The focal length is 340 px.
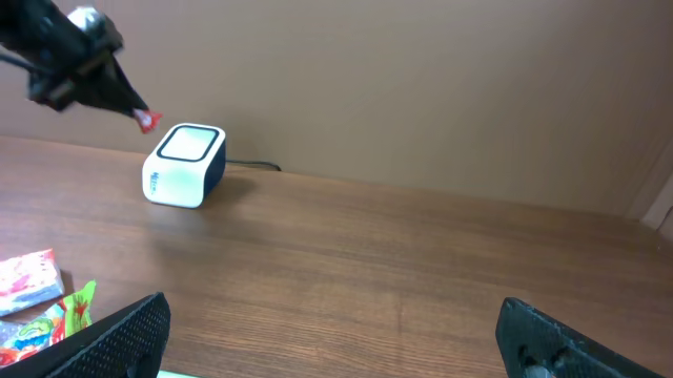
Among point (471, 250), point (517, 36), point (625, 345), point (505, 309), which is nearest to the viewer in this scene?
point (505, 309)

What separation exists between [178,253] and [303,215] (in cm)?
17.8

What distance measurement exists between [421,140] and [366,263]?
0.896 feet

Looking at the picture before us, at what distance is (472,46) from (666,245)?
445 mm

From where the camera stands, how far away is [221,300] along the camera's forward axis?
0.34 m

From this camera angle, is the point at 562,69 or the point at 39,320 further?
the point at 562,69

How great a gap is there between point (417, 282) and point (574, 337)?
1.110ft

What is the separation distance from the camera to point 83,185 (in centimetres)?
51.4

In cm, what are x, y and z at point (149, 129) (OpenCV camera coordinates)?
(-22.3, -7.1, 41.3)

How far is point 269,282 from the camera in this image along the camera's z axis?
0.37 m

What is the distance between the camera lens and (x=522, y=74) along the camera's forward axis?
53.5cm

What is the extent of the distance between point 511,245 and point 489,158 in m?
0.17

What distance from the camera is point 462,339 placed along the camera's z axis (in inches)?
12.80

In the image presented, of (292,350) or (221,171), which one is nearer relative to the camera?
(292,350)

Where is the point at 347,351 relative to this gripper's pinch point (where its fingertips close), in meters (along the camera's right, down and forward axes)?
(0.013, 0.110, 0.205)

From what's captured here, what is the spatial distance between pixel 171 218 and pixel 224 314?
19.4 cm

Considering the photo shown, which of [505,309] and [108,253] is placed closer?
[505,309]

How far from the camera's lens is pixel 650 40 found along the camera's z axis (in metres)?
0.50

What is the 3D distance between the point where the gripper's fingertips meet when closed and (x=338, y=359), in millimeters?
226

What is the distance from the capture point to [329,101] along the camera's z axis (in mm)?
580

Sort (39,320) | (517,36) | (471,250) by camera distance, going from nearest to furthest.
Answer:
1. (39,320)
2. (471,250)
3. (517,36)

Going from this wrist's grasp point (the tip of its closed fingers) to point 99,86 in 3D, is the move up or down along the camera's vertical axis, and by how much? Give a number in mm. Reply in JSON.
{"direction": "up", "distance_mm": 141}

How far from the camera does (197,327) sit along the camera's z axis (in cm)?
30.6

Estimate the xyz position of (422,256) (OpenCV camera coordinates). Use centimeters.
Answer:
(11.5, 8.9, 44.2)

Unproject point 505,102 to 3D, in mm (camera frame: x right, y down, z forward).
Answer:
(282, -140, 556)

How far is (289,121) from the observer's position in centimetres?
60.1

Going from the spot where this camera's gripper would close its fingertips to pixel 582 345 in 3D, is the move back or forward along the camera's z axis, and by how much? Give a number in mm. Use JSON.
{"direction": "back", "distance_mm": 29}
